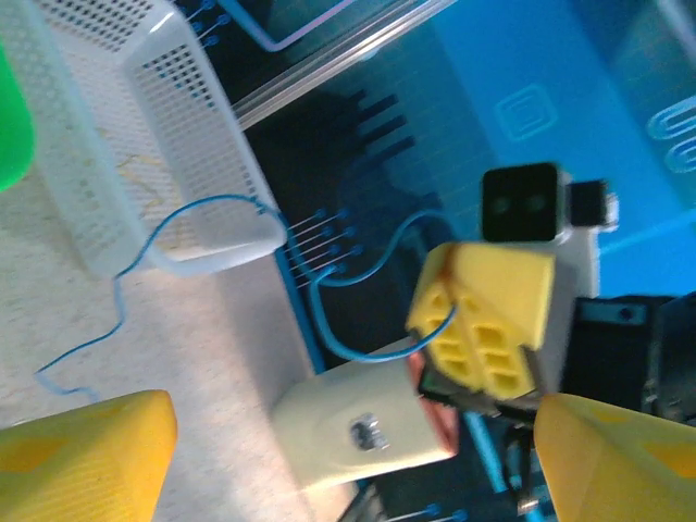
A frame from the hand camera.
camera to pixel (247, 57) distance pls ~727 millimeters
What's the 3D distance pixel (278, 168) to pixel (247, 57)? ~202 millimeters
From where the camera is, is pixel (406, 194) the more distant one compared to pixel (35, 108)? Yes
